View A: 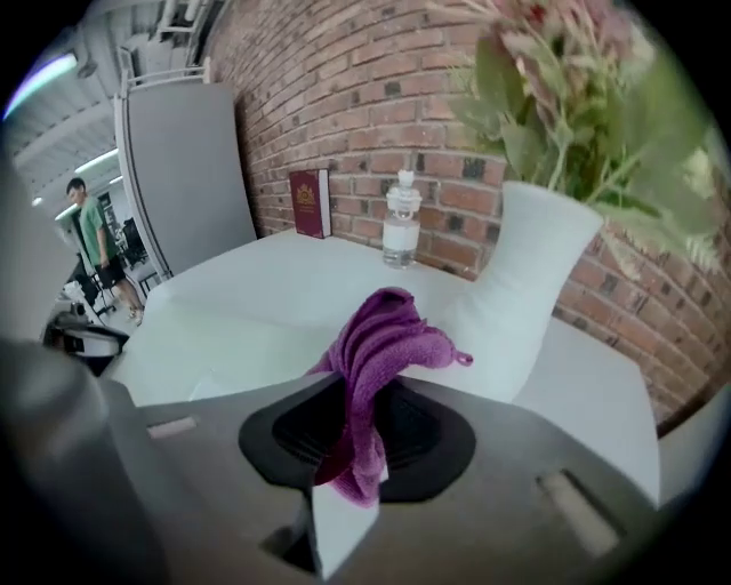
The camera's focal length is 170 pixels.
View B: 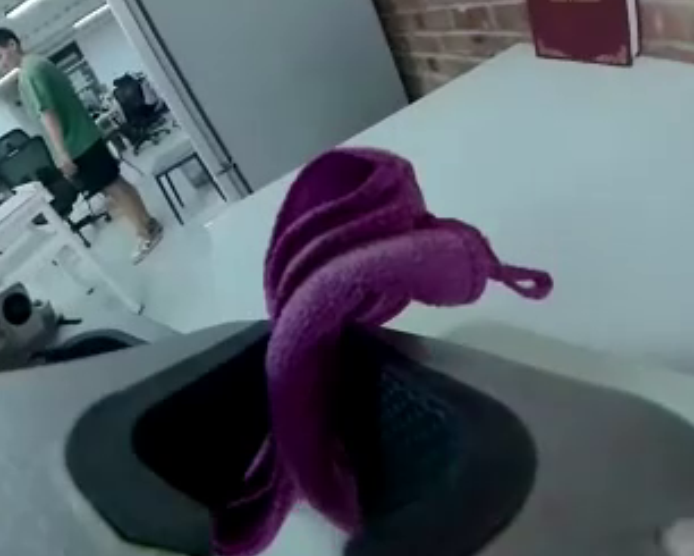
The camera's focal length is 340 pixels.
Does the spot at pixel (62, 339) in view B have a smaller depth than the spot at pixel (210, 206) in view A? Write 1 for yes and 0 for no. 1
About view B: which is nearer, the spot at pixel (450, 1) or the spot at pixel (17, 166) the spot at pixel (450, 1)
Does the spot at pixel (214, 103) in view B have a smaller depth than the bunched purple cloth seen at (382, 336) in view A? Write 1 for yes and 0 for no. 0
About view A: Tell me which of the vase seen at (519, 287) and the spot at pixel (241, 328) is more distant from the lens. the spot at pixel (241, 328)
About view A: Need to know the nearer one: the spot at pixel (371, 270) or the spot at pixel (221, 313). the spot at pixel (221, 313)
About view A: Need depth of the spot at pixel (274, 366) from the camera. 201 millimeters
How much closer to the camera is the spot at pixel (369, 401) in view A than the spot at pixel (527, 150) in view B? 237 millimeters
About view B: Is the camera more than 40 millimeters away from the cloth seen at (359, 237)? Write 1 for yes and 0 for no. 1
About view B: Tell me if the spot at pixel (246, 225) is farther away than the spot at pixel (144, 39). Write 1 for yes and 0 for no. 0
